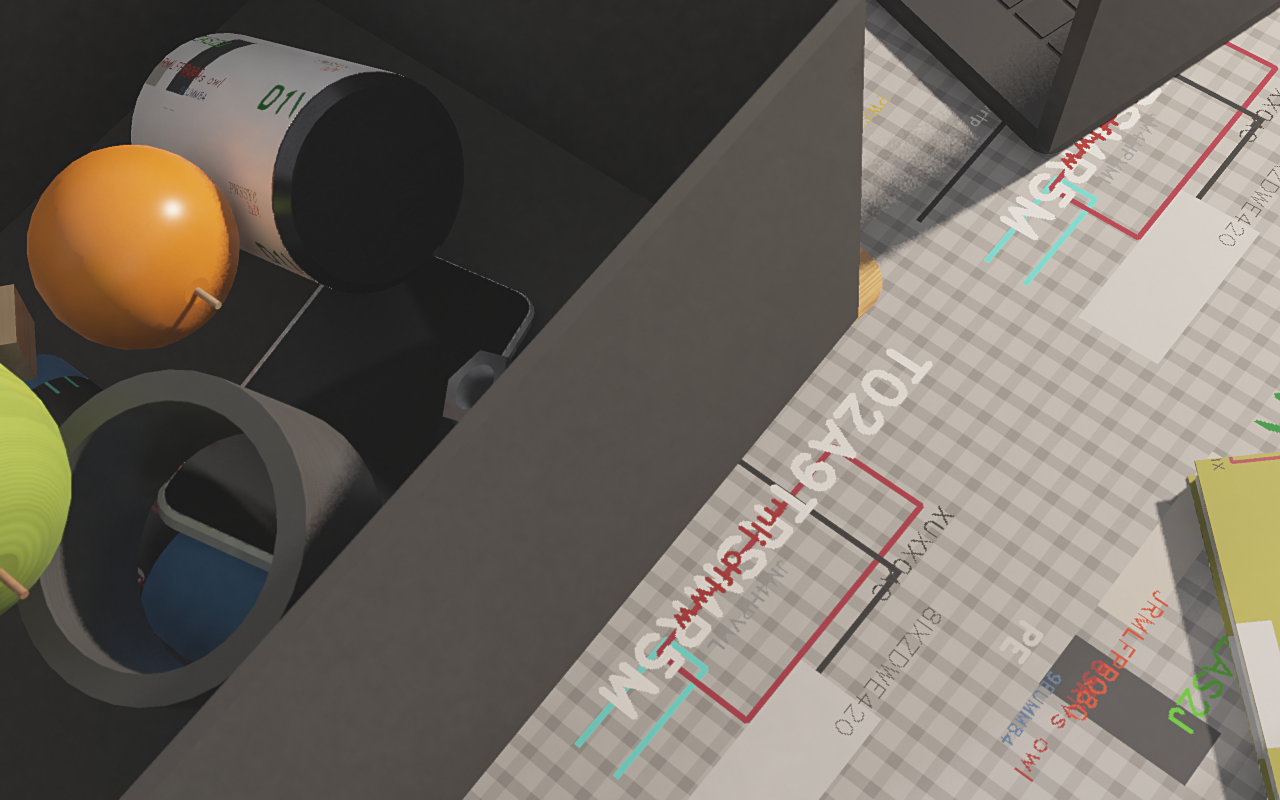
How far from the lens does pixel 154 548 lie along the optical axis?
0.514 meters

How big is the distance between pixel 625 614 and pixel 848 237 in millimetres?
145

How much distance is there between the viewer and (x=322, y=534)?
445mm

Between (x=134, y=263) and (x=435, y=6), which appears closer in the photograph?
(x=134, y=263)

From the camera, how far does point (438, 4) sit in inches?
23.85

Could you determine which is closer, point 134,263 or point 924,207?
point 134,263

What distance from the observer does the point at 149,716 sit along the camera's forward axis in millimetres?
542

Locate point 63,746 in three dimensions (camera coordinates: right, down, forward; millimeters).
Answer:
(-191, 115, 540)

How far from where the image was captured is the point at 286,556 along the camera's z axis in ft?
1.432

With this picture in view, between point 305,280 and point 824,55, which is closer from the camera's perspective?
point 824,55

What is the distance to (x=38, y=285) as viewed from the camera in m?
0.514

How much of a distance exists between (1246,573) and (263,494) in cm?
31.1

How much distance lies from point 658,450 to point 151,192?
175mm

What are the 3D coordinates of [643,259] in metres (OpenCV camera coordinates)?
(0.001, -0.036, 0.413)

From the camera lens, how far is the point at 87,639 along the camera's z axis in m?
0.461

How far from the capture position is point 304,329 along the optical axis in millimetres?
561

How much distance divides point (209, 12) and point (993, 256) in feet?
1.091
